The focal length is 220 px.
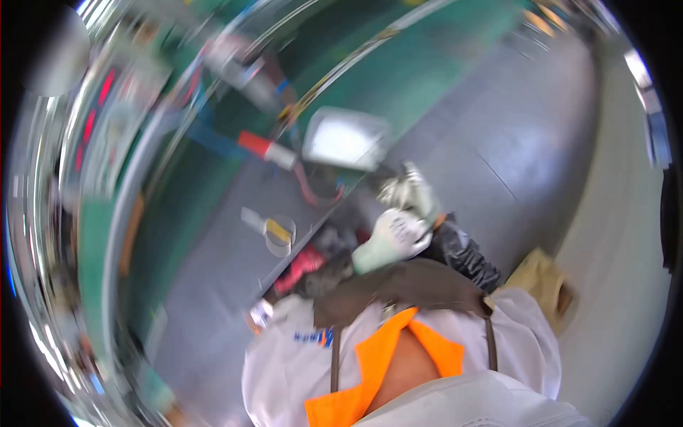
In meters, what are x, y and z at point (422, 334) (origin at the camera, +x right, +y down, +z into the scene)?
(0.081, 0.119, 0.189)

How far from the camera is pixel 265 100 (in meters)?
0.50

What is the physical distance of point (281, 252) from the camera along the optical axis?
678mm

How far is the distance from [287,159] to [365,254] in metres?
0.41

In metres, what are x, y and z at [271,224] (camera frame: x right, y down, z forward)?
(-0.229, 0.022, 0.675)

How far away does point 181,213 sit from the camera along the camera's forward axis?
0.72 meters

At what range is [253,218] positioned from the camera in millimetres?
684

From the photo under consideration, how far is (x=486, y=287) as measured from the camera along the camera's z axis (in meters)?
0.32

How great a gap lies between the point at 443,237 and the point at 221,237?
694 millimetres

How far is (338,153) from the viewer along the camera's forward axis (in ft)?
2.06

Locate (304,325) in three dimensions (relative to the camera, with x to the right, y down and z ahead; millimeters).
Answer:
(-50, 139, 255)

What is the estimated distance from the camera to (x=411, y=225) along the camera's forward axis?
0.34m

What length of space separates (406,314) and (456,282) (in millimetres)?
74

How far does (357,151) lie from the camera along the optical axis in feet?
2.02

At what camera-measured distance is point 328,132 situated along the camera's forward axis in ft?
2.06

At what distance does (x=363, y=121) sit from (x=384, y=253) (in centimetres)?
42.2
